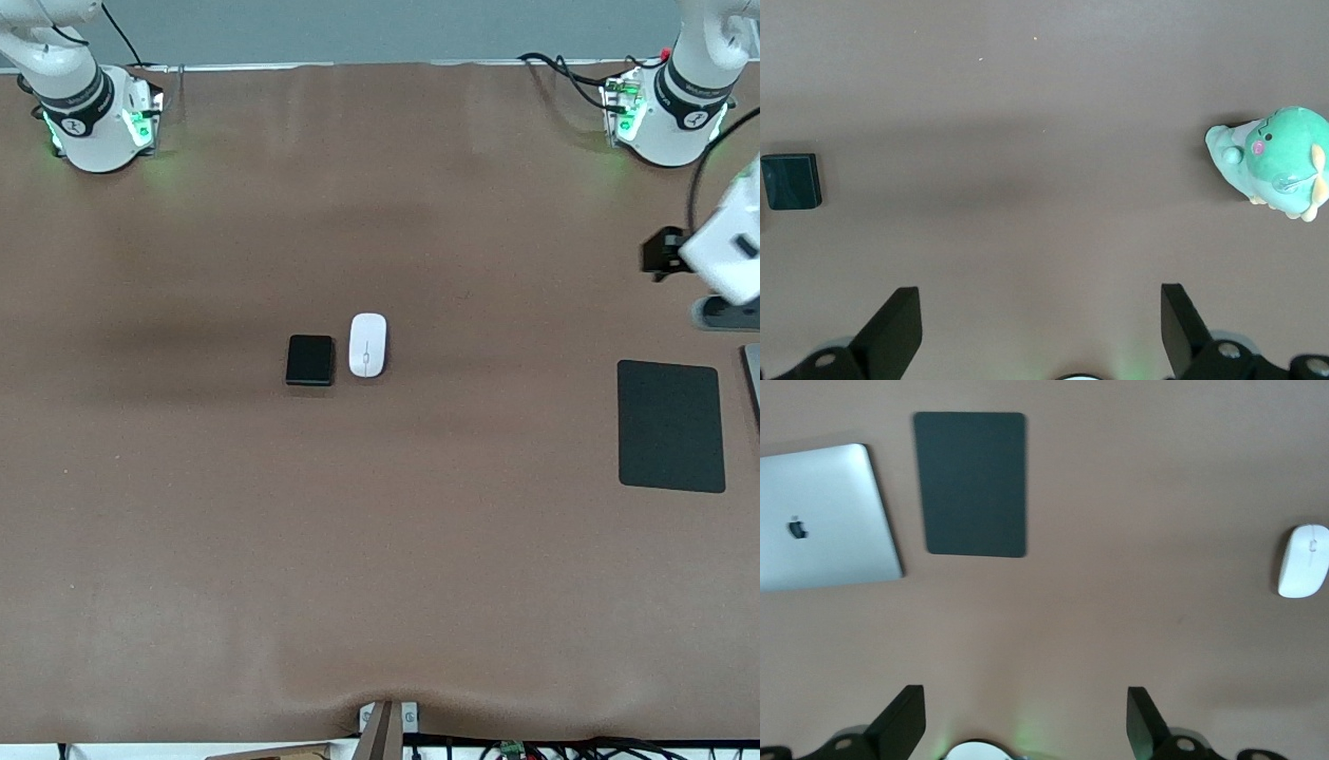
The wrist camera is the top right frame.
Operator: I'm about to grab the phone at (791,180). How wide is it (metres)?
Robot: The phone at (791,180): about 0.079 m.
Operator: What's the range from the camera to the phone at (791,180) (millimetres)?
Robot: Estimated at 601 mm.
